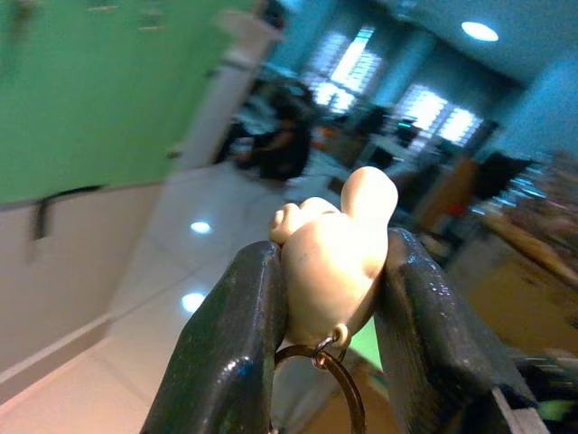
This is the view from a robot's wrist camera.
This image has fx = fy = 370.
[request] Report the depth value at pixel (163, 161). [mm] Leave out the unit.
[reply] 787
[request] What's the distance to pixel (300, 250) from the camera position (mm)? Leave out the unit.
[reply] 86
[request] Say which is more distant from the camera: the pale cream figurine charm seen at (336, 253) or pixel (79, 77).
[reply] pixel (79, 77)
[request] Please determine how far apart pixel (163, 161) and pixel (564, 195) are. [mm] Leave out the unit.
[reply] 1128
